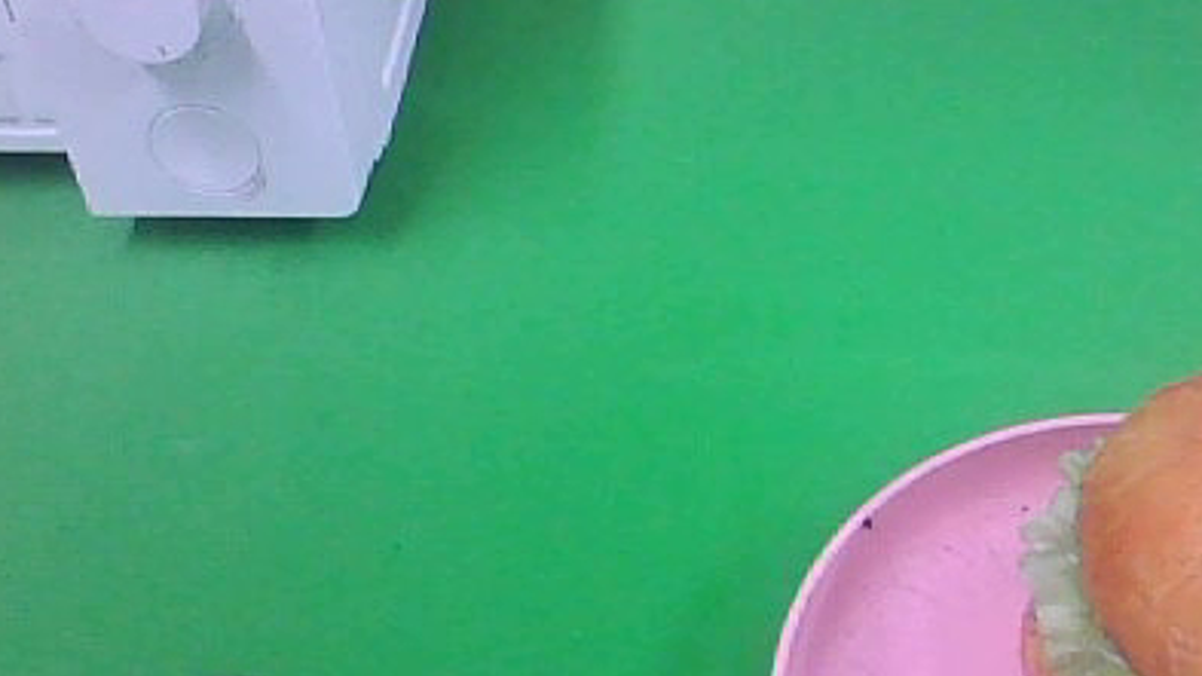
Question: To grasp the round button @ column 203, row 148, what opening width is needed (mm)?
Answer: About 33 millimetres across.

